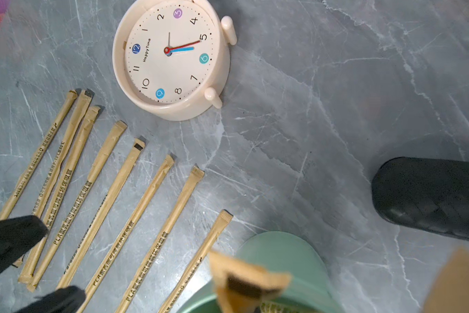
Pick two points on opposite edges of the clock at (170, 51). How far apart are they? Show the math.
Physical size ≈ 12.9 cm
Opposite edges: (114, 38), (229, 65)
Apparent size = √((229 − 114)² + (65 − 38)²) = 118 px
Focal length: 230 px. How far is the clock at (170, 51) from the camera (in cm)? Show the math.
Depth = focal length × physical size / apparent size = 230 × 12.9 / 118 = 25.1 cm
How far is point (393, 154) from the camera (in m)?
0.23
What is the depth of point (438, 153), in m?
0.22
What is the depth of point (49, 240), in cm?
30.4
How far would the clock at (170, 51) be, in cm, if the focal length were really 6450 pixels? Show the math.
Depth = focal length × physical size / apparent size = 6450 × 12.9 / 118 = 705.1 cm
